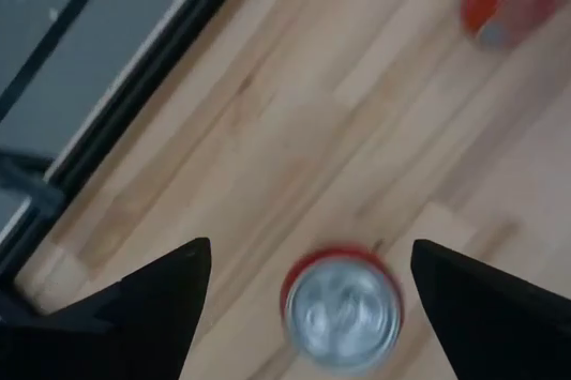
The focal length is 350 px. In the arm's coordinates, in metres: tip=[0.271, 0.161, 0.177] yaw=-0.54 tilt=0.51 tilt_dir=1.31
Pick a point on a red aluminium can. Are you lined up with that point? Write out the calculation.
Red aluminium can: at (341, 300)
Going straight down, the gripper lands at: (323, 252)
Offset right in the picture ~ 0.009 m
Offset up in the picture ~ -0.023 m
Picture right, in the arm's axes = (cos(yaw), sin(yaw)) = (cos(-0.54), sin(-0.54)) = (0.858, -0.514)
Picture up, in the arm's axes = (-sin(yaw), cos(yaw)) = (0.514, 0.858)
Move = offset right * picture right + offset up * picture up = 0.009 * (0.858, -0.514) + (-0.023) * (0.514, 0.858) = (-0.004, -0.024) m
New position = tip + move = (0.271, 0.161) + (-0.004, -0.024) = (0.267, 0.137) m
Length of the move = sqrt((-0.004)**2 + (-0.024)**2) = 0.024 m
Lined up (within 0.02 m)? 0.024 >= 0.02, so no
